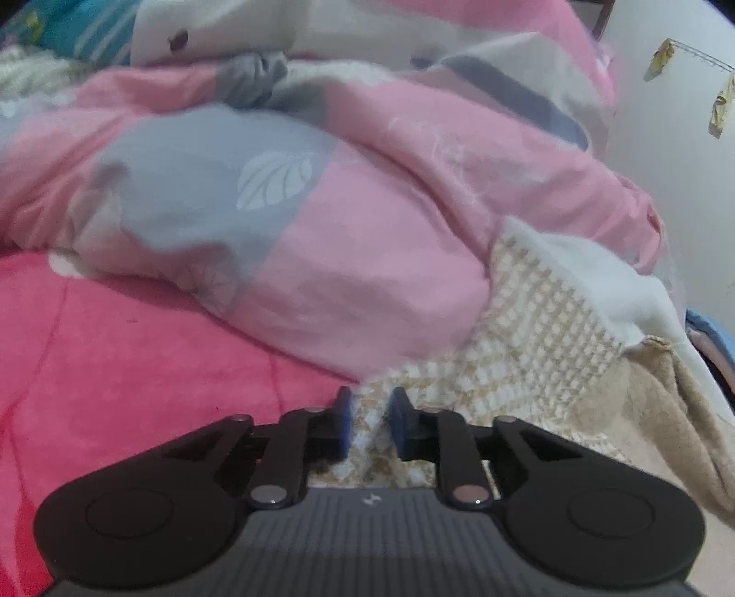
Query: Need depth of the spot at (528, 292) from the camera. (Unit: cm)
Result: The spot at (528, 292) sits about 22.0 centimetres away.
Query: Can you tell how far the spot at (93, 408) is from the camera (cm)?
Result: Its depth is about 11.2 centimetres.
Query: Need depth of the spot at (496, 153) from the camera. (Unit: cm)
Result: The spot at (496, 153) sits about 25.3 centimetres away.
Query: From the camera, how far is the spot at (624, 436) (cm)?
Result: I'd say 22.4 centimetres.
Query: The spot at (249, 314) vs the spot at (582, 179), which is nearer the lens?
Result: I'd say the spot at (249, 314).
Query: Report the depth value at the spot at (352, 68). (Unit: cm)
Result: It's 22.7 centimetres away.
